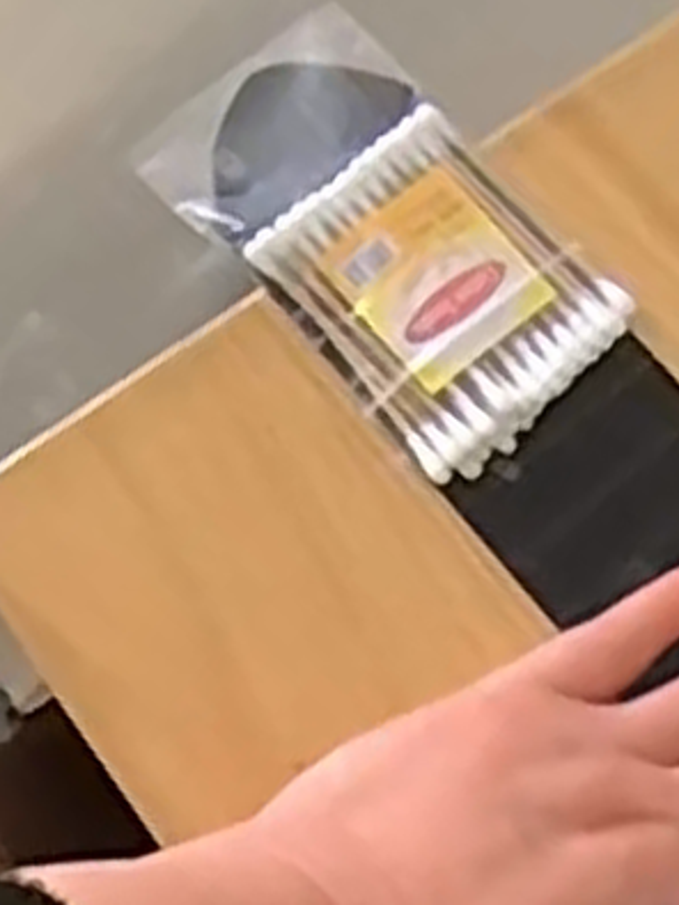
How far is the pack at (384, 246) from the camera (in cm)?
41.5
